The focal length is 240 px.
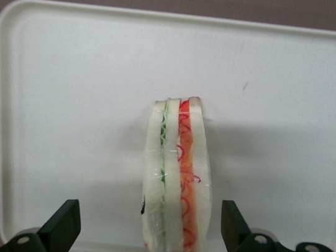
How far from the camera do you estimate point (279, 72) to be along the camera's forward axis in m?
0.235

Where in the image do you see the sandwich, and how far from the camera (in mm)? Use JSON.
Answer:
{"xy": [176, 180], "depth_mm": 168}

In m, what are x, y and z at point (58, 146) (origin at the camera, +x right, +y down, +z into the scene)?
(-0.113, 0.021, 0.250)

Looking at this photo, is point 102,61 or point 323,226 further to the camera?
point 323,226

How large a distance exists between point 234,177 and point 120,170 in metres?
0.120

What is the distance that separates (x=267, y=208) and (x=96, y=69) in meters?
0.232

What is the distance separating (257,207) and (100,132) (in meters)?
0.186

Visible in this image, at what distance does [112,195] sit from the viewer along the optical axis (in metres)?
0.259

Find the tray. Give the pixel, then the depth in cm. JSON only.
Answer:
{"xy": [64, 99], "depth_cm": 24.3}

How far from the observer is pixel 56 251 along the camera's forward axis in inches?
4.68

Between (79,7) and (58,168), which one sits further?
(58,168)

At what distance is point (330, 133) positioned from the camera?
243mm

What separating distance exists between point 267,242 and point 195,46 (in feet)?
0.602

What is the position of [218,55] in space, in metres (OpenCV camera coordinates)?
(0.050, -0.069, 0.234)

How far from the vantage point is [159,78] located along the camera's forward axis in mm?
239

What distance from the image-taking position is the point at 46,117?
246mm

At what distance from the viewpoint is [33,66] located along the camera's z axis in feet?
0.780

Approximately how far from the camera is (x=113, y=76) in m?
0.239
